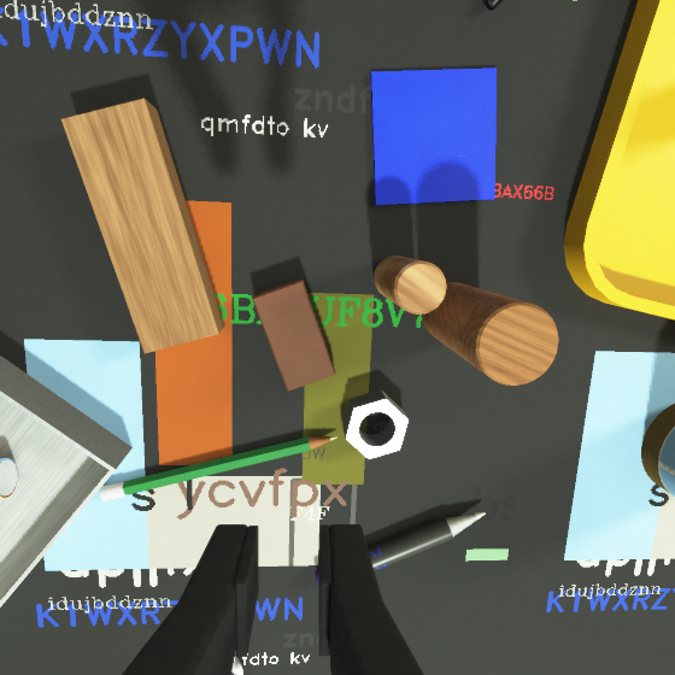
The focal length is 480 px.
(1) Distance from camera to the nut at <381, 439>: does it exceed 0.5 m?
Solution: no
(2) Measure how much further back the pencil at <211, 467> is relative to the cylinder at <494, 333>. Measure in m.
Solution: It's 0.09 m deeper.
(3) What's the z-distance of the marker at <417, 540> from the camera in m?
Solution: The depth is 0.29 m.
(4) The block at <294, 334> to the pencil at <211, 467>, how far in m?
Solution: About 0.09 m apart.
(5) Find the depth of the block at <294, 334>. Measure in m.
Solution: I'd estimate 0.26 m.
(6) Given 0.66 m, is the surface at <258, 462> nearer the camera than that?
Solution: yes
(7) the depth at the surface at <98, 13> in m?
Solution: I'd say 0.23 m.
